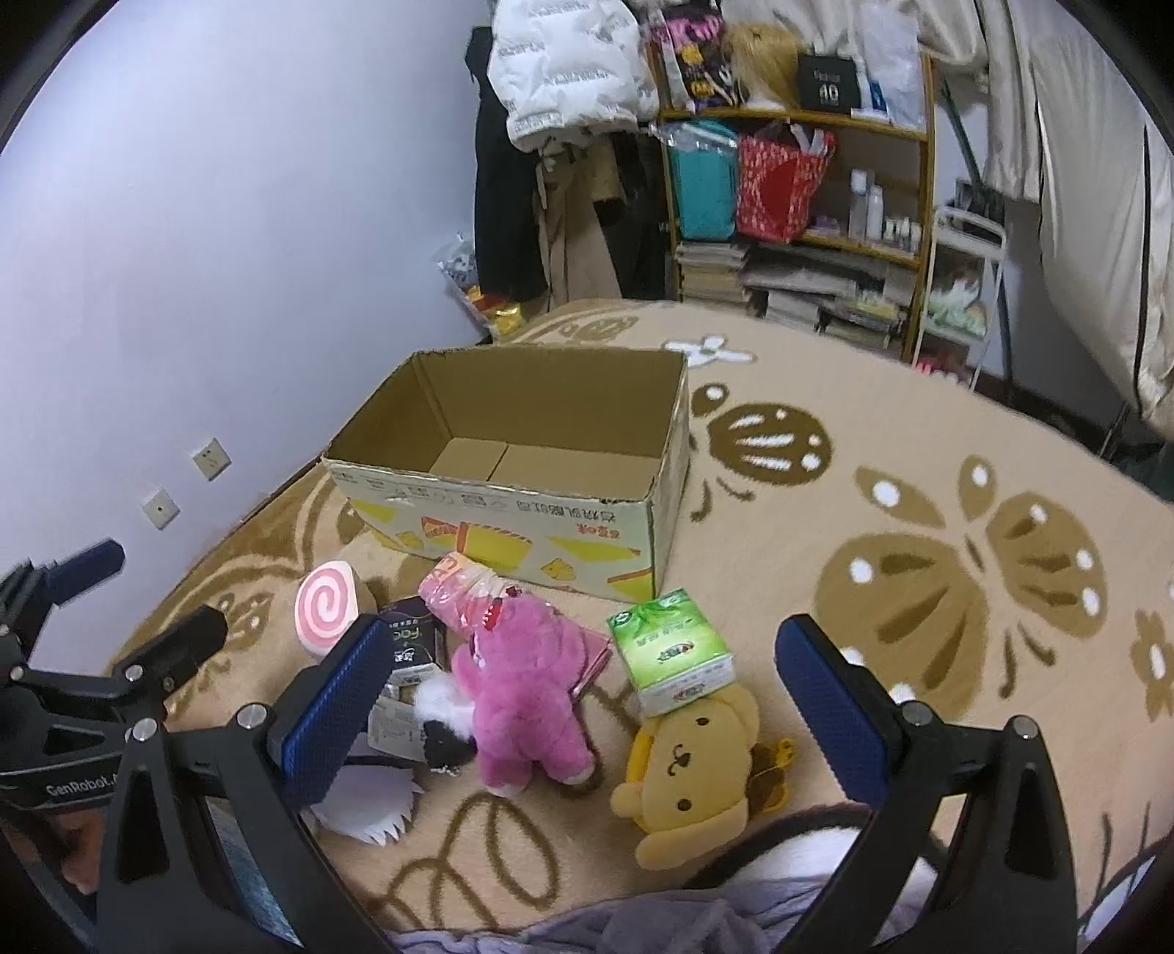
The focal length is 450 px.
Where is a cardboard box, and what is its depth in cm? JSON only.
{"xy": [544, 461], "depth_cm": 41.2}
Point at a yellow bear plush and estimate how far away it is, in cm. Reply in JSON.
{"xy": [690, 763], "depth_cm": 18.6}
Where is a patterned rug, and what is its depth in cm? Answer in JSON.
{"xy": [963, 548], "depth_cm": 27.0}
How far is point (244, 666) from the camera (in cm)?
29.0
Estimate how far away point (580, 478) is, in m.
0.389
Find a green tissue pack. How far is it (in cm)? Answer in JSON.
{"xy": [679, 660], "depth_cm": 21.6}
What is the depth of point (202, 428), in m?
0.839
